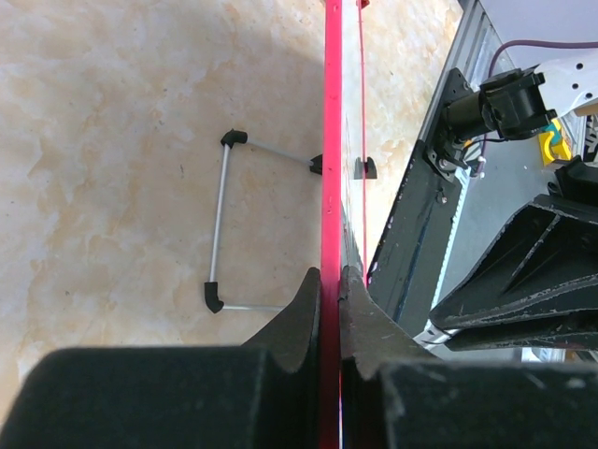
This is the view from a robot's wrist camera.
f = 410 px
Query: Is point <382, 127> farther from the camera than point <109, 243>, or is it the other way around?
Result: Of point <382, 127> and point <109, 243>, the more remote from the camera is point <382, 127>.
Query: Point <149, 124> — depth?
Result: Point <149, 124> lies at roughly 32.1 centimetres from the camera.
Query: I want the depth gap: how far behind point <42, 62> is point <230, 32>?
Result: Seen from the camera, point <230, 32> lies further off than point <42, 62> by about 9.7 centimetres.
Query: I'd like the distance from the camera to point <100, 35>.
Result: Along the camera's viewing axis, point <100, 35> is 30.8 centimetres out.
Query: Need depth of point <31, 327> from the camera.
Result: From where the picture was taken, point <31, 327> is about 26.1 centimetres away.
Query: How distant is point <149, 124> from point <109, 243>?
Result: The distance from point <109, 243> to point <149, 124> is 9.6 centimetres.
